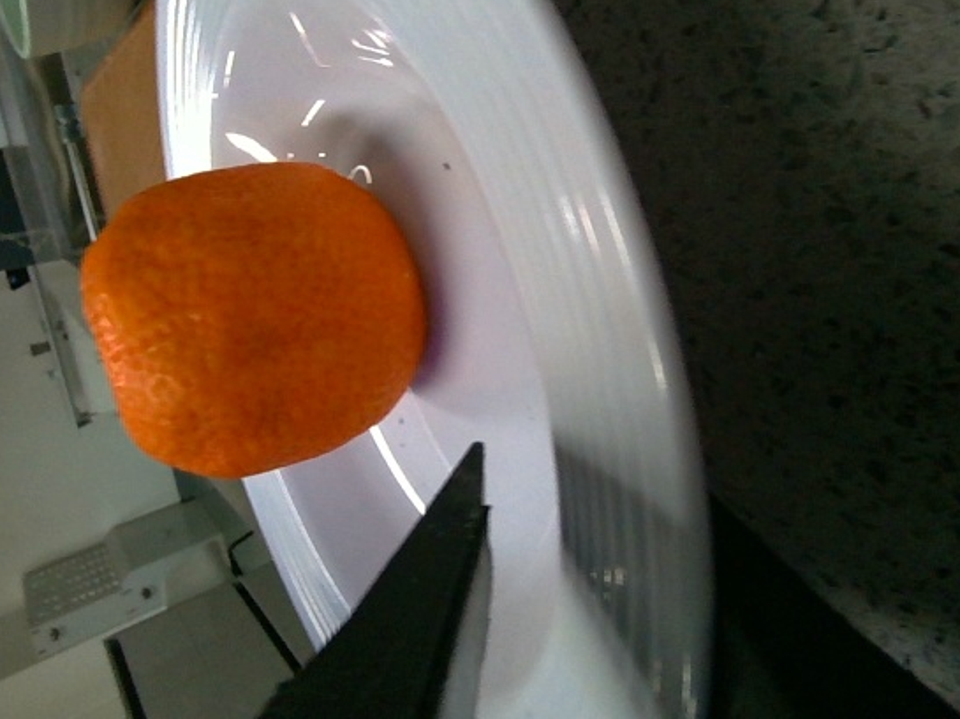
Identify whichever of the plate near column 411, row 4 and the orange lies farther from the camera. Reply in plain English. Of the plate near column 411, row 4 and the orange, the more remote from the camera is the orange.
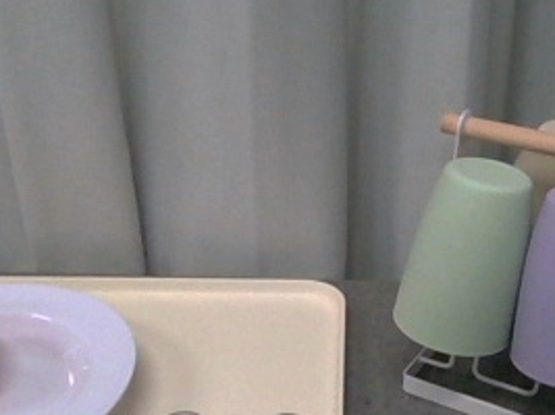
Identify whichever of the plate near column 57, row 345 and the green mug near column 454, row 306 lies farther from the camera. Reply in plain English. Of the plate near column 57, row 345 and the green mug near column 454, row 306, the more remote from the camera is the plate.
